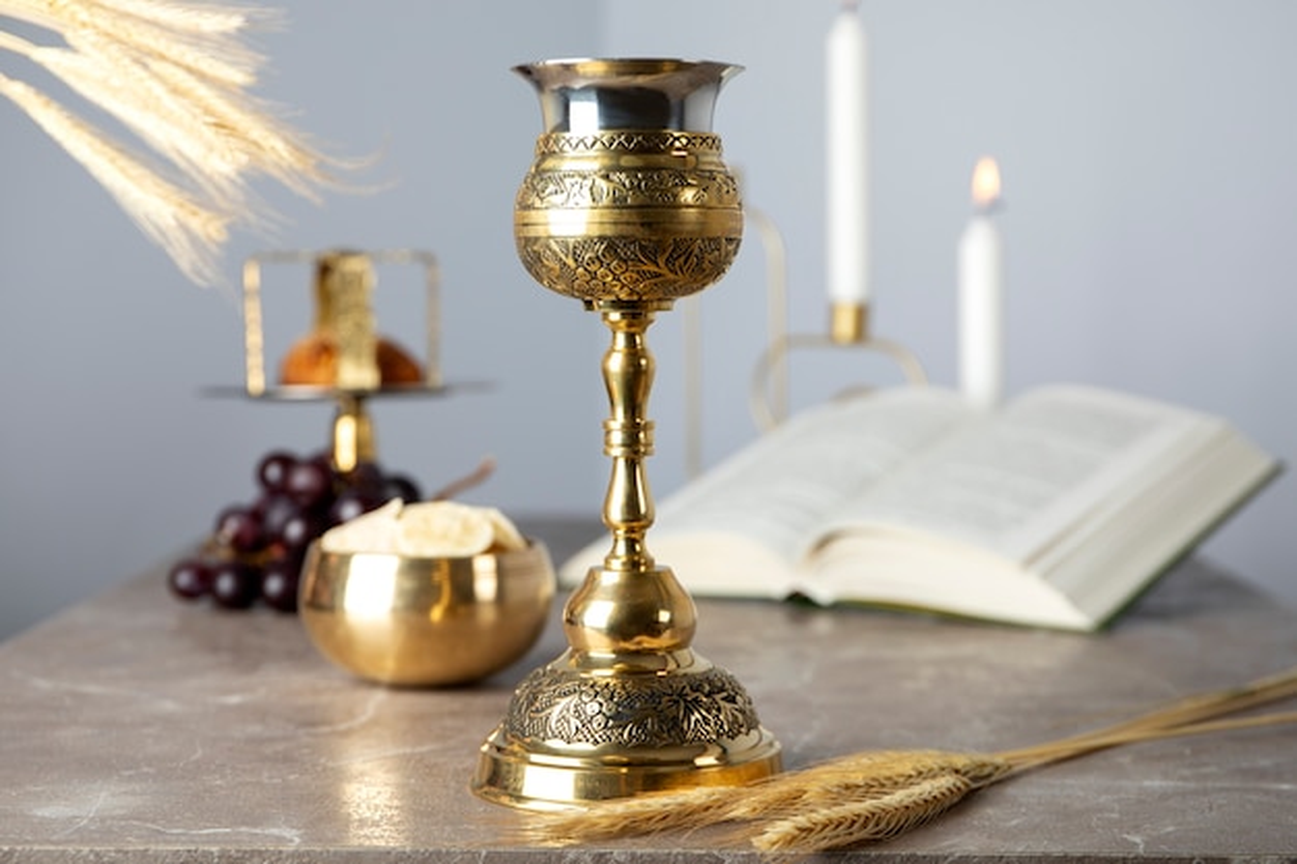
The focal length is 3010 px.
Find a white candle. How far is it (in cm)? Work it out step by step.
Location: (983, 295)
Edges: (983, 158), (983, 407)
Span in the image = 407 - 158 = 249 px
Physical span ≈ 11.9 cm
Distance from the camera = focal length · physical span / span in the image = 3010 · 11.9 / 249 = 143.9 cm
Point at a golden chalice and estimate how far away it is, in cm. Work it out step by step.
Location: (628, 266)
Edges: (622, 794), (628, 61)
Span in the image = √((628 - 622)² + (794 - 61)²) = 733 px
Physical span ≈ 22.7 cm
Distance from the camera = focal length · physical span / span in the image = 3010 · 22.7 / 733 = 93.2 cm
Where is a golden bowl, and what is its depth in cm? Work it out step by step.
Location: (425, 612)
Edges: (301, 616), (548, 610)
Span in the image = √((548 - 301)² + (616 - 610)²) = 247 px
Physical span ≈ 8.9 cm
Distance from the camera = focal length · physical span / span in the image = 3010 · 8.9 / 247 = 108.5 cm
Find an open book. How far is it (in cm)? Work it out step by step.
Location: (962, 504)
Edges: (564, 566), (1273, 473)
Span in the image = √((1273 - 564)² + (566 - 473)²) = 715 px
Physical span ≈ 31.0 cm
Distance from the camera = focal length · physical span / span in the image = 3010 · 31.0 / 715 = 130.5 cm
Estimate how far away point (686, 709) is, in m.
0.938
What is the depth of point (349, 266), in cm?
146.5
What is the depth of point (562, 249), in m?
0.922
